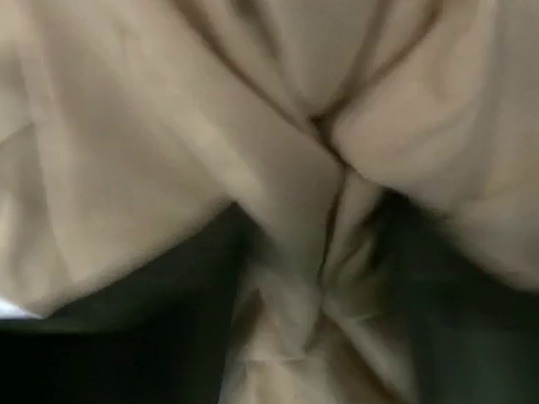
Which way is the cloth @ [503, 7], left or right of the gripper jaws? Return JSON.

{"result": "right"}

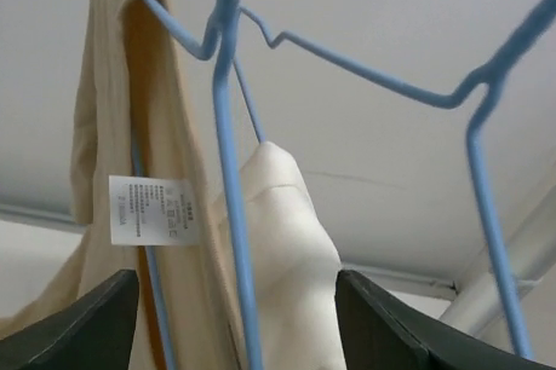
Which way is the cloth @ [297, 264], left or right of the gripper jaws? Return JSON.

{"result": "right"}

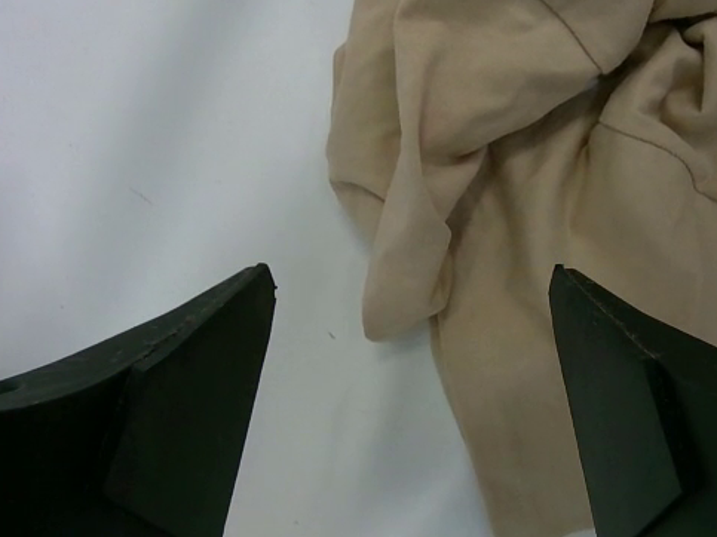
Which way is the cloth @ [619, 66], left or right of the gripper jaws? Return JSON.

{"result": "right"}

